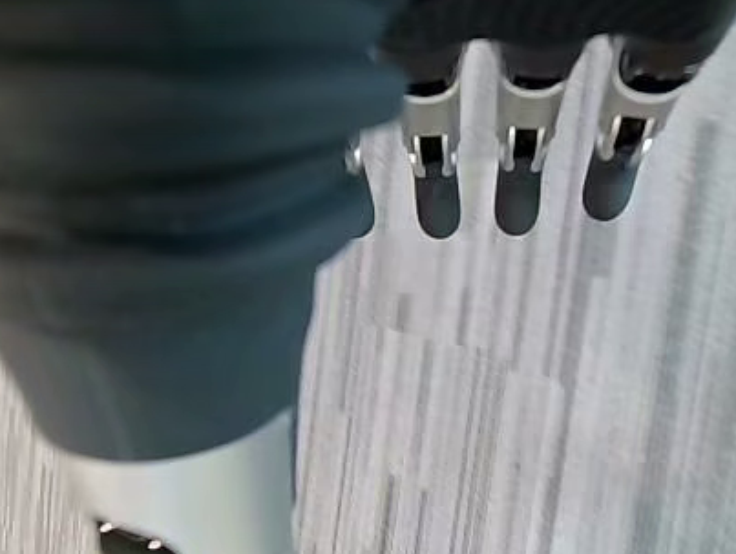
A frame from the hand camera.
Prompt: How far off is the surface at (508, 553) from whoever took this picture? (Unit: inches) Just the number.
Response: 27.1

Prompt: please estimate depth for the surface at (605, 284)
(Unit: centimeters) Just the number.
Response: 64.7

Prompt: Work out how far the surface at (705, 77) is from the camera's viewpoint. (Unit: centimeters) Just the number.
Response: 60.6

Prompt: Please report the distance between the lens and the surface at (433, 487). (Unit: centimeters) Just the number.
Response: 77.1

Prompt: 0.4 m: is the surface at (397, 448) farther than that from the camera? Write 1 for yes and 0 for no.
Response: 1

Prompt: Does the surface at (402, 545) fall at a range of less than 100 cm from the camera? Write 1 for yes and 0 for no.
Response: 1

